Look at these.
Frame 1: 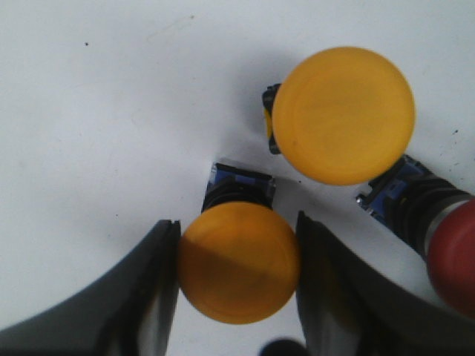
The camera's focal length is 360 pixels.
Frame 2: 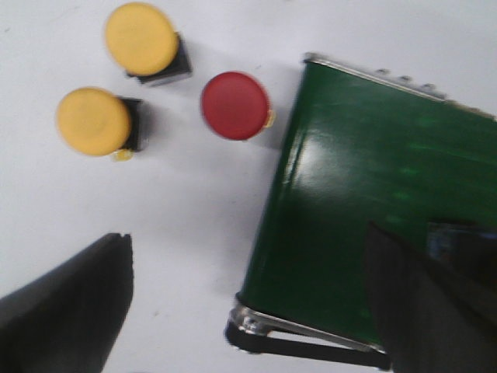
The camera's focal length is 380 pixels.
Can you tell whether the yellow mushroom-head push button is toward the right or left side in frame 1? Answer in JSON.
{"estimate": "right"}
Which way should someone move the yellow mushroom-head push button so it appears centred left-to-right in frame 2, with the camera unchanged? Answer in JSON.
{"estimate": "right"}
